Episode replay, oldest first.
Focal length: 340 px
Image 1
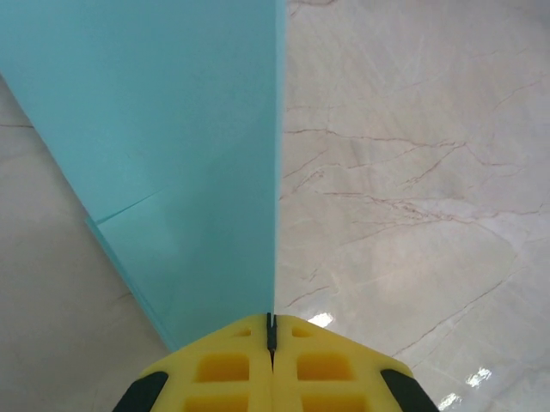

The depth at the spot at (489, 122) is 16.9 cm.
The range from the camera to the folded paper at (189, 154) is 10.5 cm.
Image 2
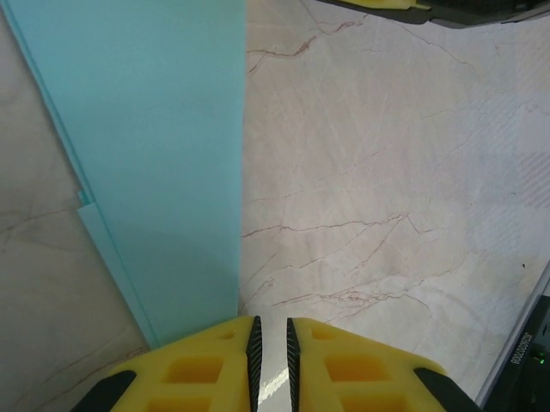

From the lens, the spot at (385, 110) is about 13.7 cm away.
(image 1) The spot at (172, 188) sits 10.2 cm from the camera.
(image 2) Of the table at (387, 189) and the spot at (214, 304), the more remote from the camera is the table at (387, 189).
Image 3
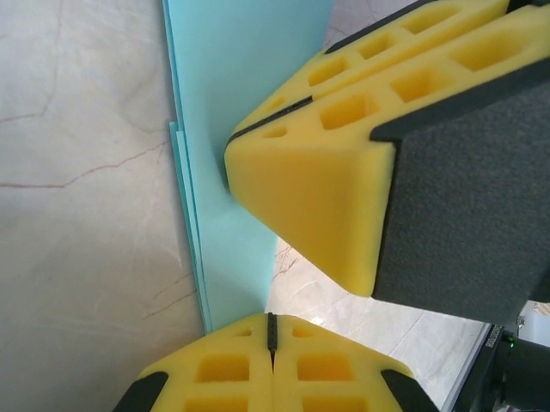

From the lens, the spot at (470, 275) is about 6.2 cm away.
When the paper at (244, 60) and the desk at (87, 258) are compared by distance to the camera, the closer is the desk.
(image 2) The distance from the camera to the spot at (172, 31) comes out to 7.6 cm.
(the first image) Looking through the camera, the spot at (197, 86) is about 10.8 cm away.
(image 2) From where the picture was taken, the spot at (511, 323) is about 28.6 cm away.
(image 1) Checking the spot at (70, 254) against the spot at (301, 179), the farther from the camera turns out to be the spot at (301, 179).
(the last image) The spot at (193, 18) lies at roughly 7.2 cm from the camera.
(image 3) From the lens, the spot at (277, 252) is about 9.9 cm away.
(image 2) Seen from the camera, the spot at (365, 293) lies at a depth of 13.6 cm.
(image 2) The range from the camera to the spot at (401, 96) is 14.5 cm.
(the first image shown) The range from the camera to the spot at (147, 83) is 10.1 cm.
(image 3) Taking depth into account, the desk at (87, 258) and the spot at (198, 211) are 2.5 cm apart.
